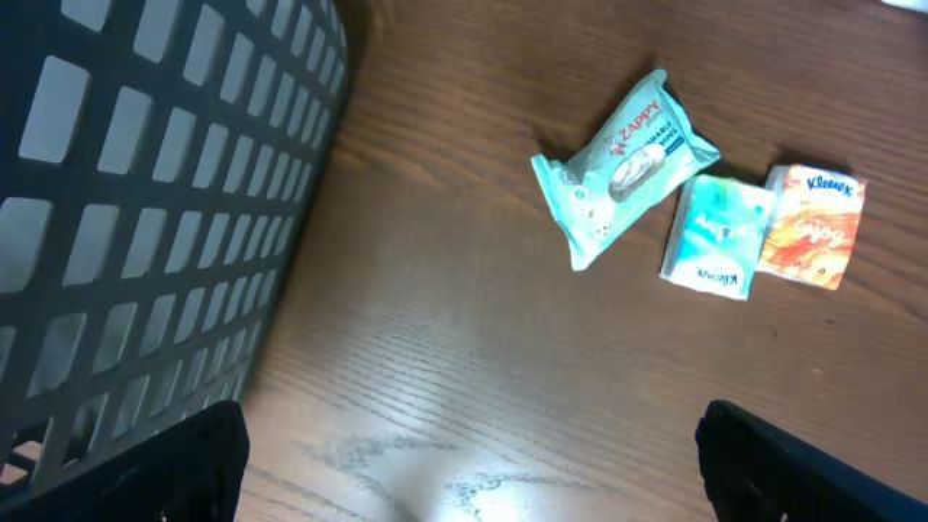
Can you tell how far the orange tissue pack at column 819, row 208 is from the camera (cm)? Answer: 29.6 cm.
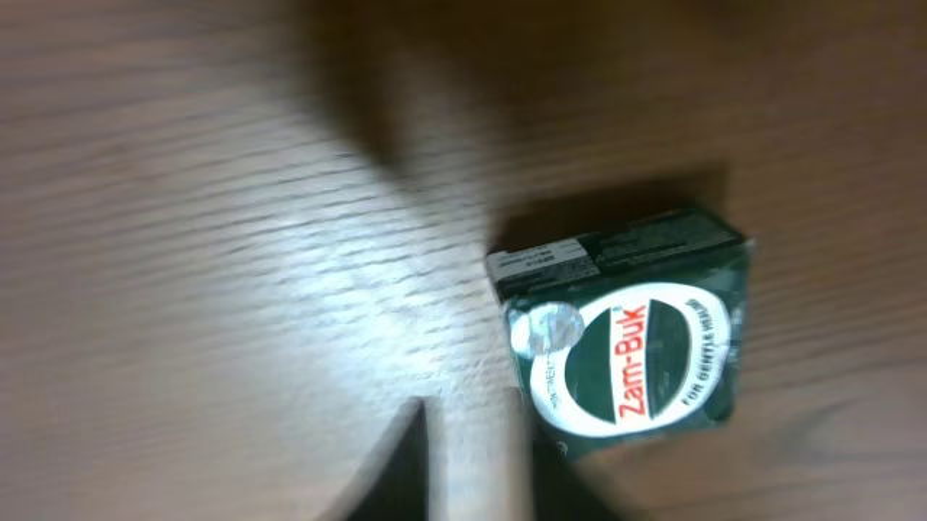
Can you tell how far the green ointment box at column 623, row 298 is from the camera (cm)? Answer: 11.1 cm.
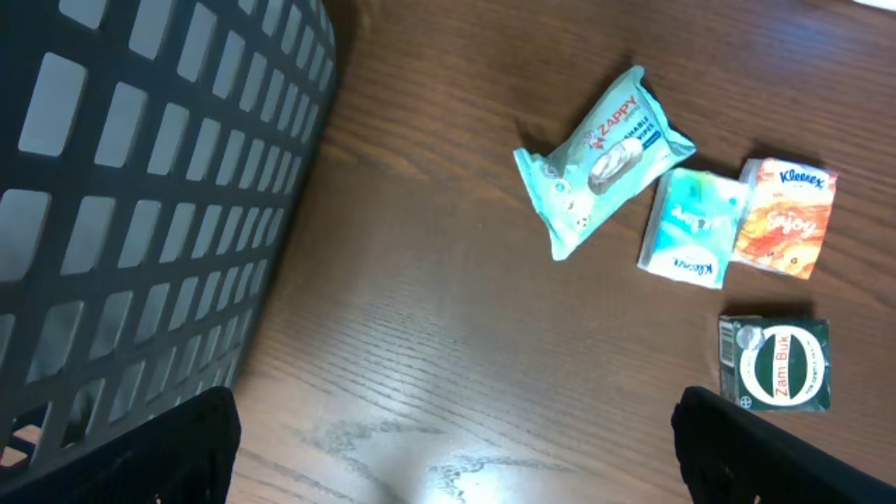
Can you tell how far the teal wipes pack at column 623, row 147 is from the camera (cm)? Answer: 29.6 cm.
